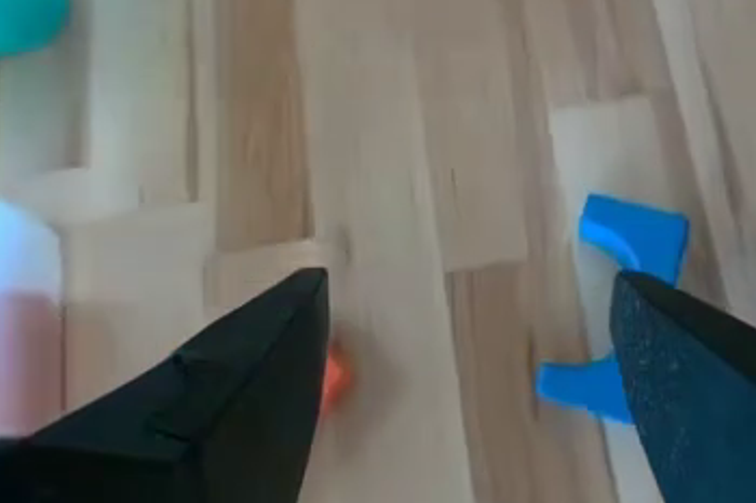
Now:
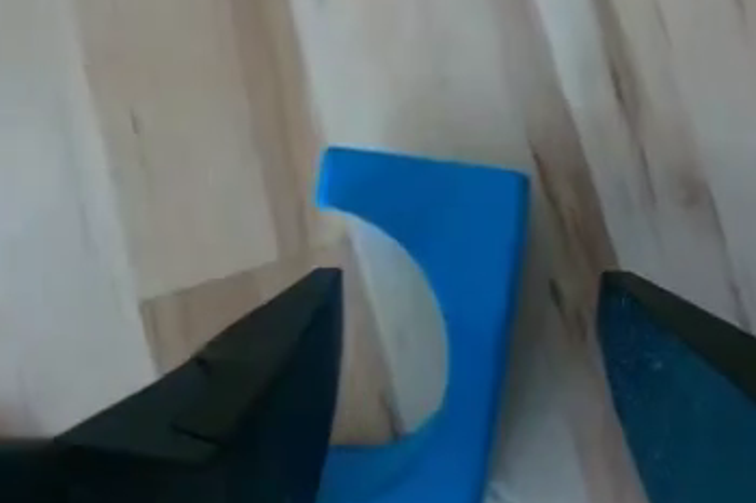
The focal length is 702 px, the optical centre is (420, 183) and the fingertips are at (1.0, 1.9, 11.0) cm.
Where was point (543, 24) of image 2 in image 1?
[690, 149]
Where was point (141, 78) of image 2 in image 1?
[457, 151]
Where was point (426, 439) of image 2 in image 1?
[605, 364]
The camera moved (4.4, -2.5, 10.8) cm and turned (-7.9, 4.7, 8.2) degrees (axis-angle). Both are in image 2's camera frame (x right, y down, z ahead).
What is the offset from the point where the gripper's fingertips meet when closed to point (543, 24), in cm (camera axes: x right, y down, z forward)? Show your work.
In image 1: (690, 149)
Lens distortion: small
With the camera's turn undone = (690, 149) rotated by (7.9, -4.7, -8.2) degrees = (616, 19)
Shift in x = 616 - 543 = 73 px
Pixels from centre = 616 - 420 = 196 px
Depth = (focal length · move right - pixels from centre · move ahead) / shift = (702 · 4.4 - 196 · 10.8) / 73 = (3088.8 - 2116.8) / 73 = 972 / 73 = 13.3 cm
Right of the camera = (x - centre x) · depth / focal length = (543 - 420) · 13.3 / 702 = 2.3 cm
Down from the camera = (y - centre y) · depth / focal length = (24 - 183) · 13.3 / 702 = -3.0 cm
From the fingertips = (right, down, depth) - fingertips = (2.3, -3.0, 13.3) - (1.0, 1.9, 11.0) = (1.3, -4.9, 2.3) cm
Between the fingers? no
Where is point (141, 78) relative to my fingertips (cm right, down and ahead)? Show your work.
In image 1: (457, 151)
Lens distortion: small
With the camera's turn undone = (457, 151) rotated by (7.9, -4.7, -8.2) degrees = (388, 52)
Shift in x = 388 - 141 = 247 px
Pixels from centre = 388 - 420 = -32 px
Depth = (focal length · move right - pixels from centre · move ahead) / shift = (702 · 4.4 - (-32) · 10.8) / 247 = (3088.8 - (-345.6)) / 247 = 3434.4 / 247 = 13.9 cm
Right of the camera = (x - centre x) · depth / focal length = (141 - 420) · 13.9 / 702 = -5.5 cm
Down from the camera = (y - centre y) · depth / focal length = (78 - 183) · 13.9 / 702 = -2.1 cm
From the fingertips = (right, down, depth) - fingertips = (-5.5, -2.1, 13.9) - (1.0, 1.9, 11.0) = (-6.5, -4.0, 2.9) cm
Between the fingers? no
